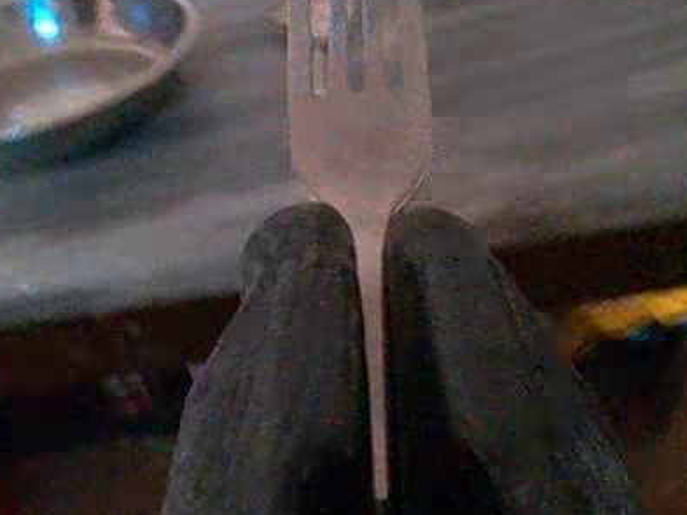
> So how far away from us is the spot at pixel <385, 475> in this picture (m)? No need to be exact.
0.08
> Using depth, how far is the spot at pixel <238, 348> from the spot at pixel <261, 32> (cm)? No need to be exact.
31
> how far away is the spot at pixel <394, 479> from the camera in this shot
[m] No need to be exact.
0.08
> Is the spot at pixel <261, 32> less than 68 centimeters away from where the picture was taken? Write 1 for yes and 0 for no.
1
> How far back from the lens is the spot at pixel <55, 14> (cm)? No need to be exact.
34
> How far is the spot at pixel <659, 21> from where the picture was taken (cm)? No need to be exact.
32
